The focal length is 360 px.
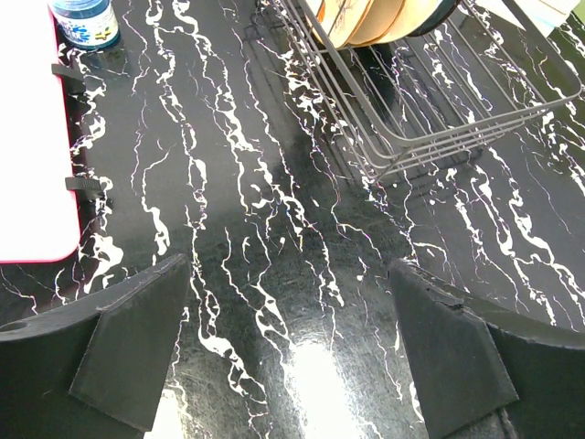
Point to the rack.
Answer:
(439,137)

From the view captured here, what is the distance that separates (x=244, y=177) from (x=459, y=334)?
335mm

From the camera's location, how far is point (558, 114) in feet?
1.706

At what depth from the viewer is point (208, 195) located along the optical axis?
0.385m

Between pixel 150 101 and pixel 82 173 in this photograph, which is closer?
pixel 82 173

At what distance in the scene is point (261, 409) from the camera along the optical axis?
1.031ft

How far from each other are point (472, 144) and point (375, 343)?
0.297 meters

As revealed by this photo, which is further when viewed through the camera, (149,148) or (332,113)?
(332,113)

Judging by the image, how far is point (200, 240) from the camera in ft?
1.198

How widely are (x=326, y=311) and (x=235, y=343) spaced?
0.094 metres

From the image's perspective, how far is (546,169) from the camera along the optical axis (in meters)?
0.474

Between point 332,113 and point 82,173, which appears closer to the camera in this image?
point 82,173

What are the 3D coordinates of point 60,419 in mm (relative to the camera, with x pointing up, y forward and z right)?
(-40, 71, -47)

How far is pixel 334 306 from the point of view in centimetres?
35.9

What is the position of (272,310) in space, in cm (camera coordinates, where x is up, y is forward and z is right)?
(-8.6, 34.9, -2.1)

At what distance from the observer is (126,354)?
0.094 m

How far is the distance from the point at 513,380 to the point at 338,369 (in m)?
0.290

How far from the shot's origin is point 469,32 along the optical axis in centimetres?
56.2
